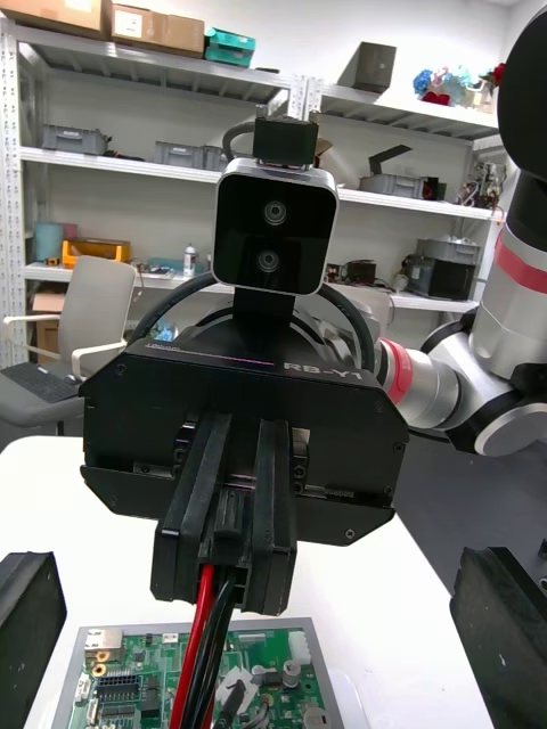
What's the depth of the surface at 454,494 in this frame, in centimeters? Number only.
222

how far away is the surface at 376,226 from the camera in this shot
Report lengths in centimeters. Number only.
300

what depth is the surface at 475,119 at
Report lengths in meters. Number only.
2.50

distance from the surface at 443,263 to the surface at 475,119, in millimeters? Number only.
815

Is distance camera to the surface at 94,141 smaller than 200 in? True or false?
true

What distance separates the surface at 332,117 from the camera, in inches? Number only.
105

